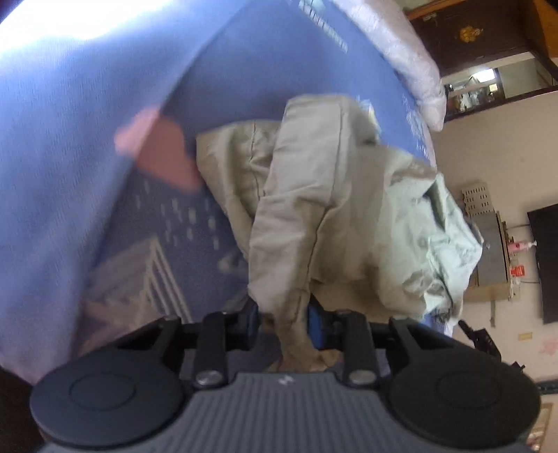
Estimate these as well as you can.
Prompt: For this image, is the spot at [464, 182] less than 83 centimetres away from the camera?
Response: no

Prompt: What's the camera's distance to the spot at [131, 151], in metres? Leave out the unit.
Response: 0.138

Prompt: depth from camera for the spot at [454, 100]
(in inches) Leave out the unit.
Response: 85.7

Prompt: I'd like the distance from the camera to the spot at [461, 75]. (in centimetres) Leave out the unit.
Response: 183.9

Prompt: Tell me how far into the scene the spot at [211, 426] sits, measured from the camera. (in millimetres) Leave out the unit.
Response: 43

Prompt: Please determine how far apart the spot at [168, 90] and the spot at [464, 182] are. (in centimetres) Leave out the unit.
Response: 195.8

